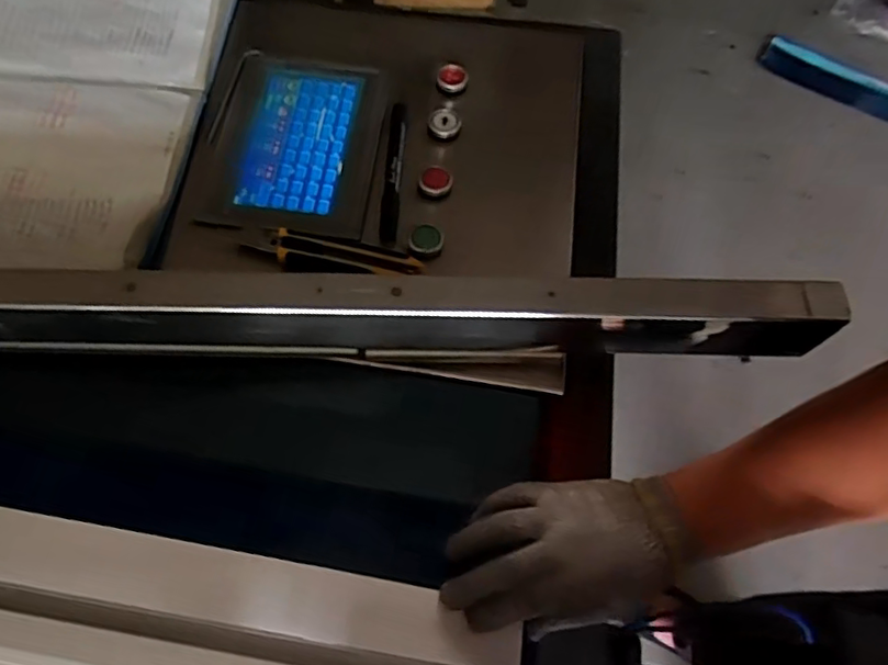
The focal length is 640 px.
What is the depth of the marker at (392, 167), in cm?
55.6
